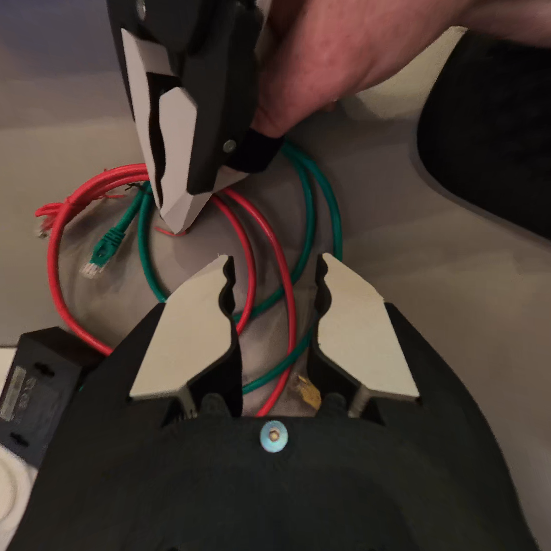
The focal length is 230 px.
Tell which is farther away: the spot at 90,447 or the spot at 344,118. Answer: The spot at 344,118.
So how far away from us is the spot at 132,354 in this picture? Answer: 7.1 cm.
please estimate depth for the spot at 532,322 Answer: 16.3 cm.
